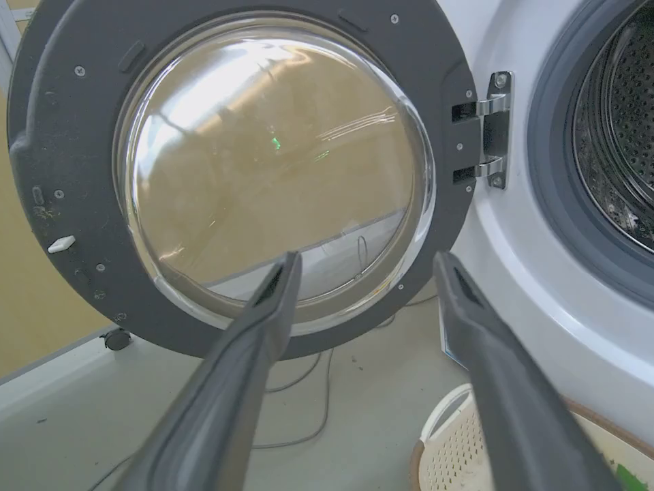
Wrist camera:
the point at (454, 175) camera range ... 39 centimetres.
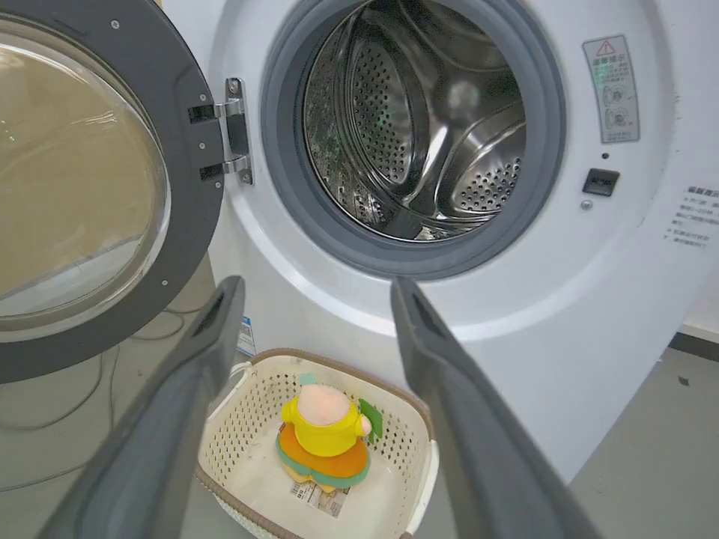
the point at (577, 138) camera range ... 33 centimetres.
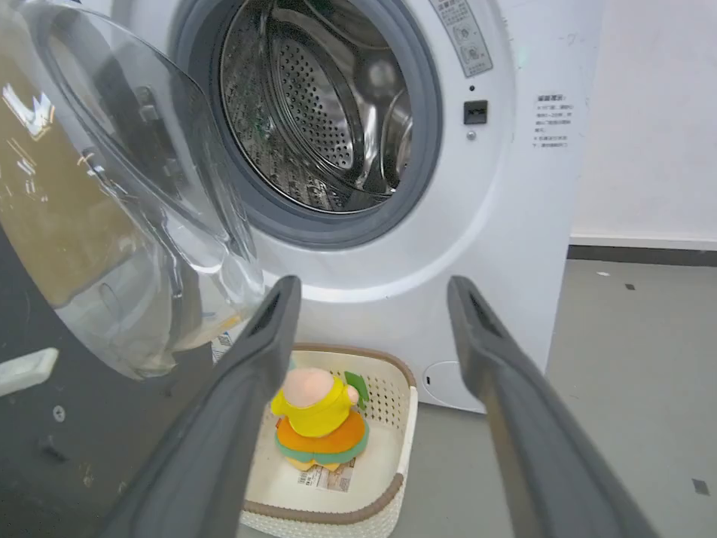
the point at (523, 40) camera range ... 30 centimetres.
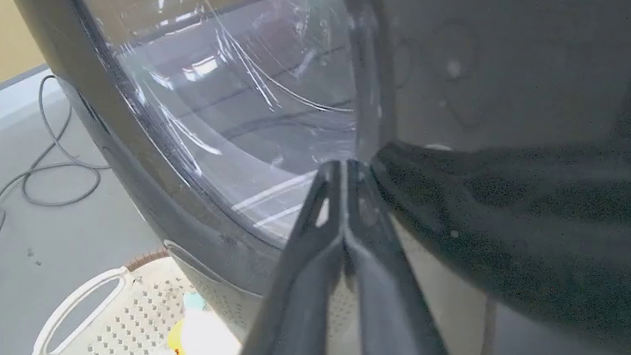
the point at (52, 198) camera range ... 78 centimetres.
